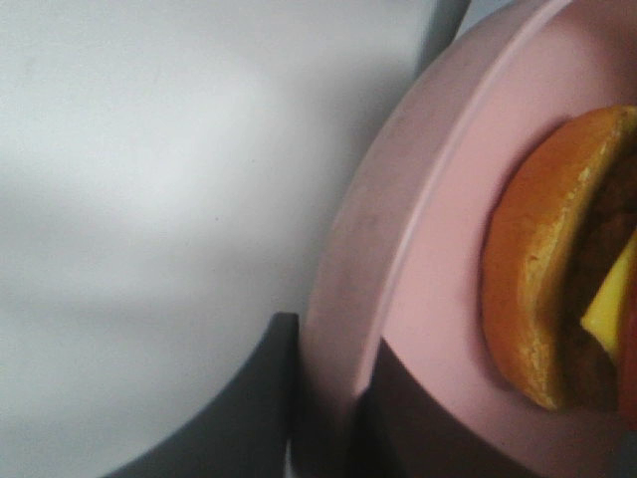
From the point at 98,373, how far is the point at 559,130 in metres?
0.163

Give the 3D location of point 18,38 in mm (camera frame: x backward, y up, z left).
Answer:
(-128, 46, 76)

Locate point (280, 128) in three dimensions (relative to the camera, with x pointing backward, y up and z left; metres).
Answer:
(-0.181, 0.033, 0.014)

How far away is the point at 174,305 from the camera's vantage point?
0.172 metres

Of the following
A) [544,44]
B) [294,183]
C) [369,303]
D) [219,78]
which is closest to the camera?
[369,303]

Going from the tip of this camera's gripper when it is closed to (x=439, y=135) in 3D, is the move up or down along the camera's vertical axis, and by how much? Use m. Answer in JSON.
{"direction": "up", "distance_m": 0.045}

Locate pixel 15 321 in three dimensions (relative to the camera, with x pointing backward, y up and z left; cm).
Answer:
(-14.3, -2.9, 8.6)

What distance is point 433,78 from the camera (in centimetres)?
9.7

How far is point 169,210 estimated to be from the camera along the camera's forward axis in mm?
163

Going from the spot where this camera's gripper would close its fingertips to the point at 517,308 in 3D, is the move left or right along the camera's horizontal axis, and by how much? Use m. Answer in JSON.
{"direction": "right", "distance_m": 0.056}

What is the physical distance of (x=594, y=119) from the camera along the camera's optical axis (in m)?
0.144

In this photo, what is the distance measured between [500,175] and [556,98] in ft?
0.093

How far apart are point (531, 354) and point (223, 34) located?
134 mm

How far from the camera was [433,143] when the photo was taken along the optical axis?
0.082 metres

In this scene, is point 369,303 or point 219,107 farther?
point 219,107

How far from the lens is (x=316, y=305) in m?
0.092

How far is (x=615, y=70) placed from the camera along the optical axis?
150 mm

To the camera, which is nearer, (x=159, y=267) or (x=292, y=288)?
(x=159, y=267)

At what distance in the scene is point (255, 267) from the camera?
18.9cm

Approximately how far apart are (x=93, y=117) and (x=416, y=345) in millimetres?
112

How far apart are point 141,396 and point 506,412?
12.4 centimetres

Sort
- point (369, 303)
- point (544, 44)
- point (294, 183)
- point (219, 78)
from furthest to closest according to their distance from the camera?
point (294, 183) > point (219, 78) > point (544, 44) > point (369, 303)

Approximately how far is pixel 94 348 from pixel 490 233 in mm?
129

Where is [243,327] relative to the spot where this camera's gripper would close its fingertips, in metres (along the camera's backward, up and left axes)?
(-0.072, -0.010, 0.029)

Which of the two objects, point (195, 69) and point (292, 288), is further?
point (292, 288)

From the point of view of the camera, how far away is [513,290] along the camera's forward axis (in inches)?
5.58

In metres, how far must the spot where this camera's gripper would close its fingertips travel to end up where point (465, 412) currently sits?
0.066
